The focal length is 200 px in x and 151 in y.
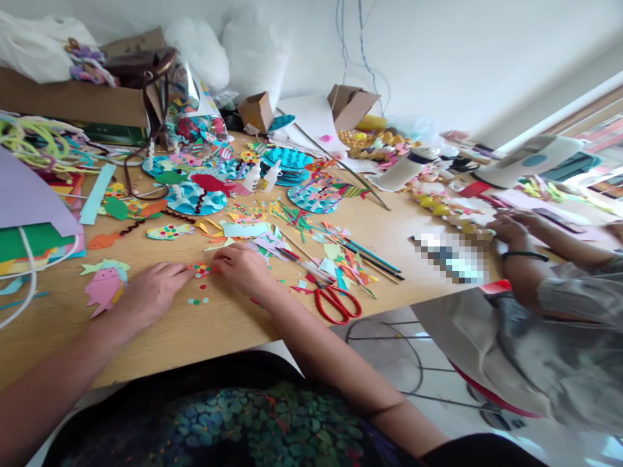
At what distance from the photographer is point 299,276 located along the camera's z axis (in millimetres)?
384

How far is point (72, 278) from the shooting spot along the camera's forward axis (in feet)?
0.650

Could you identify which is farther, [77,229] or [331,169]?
[331,169]

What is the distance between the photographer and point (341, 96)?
0.941m

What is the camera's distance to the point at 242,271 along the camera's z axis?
0.265 metres

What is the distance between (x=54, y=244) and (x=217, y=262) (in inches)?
10.09

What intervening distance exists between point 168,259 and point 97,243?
124mm

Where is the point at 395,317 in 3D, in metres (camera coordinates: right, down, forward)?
(0.424, 0.606, 1.313)

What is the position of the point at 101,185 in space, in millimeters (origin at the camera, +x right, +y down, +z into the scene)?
(-413, -129, 299)

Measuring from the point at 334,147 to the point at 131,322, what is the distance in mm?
978

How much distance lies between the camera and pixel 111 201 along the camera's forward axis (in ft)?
0.959

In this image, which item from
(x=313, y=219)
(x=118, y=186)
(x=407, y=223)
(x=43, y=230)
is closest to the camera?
(x=43, y=230)

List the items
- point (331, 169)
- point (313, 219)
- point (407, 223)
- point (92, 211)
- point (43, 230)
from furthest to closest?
point (331, 169) → point (407, 223) → point (313, 219) → point (92, 211) → point (43, 230)

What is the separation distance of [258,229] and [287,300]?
20.8 cm

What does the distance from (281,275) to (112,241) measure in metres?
0.307

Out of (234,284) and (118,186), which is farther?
(118,186)

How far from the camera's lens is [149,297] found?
0.196 metres

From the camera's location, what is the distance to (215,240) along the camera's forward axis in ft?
1.161

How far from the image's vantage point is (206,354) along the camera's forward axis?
0.227m

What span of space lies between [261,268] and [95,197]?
0.367 m

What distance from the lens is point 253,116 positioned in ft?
2.300

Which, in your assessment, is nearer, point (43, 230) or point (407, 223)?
point (43, 230)

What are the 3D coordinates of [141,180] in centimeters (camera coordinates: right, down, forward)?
(-37.5, -16.1, 36.7)
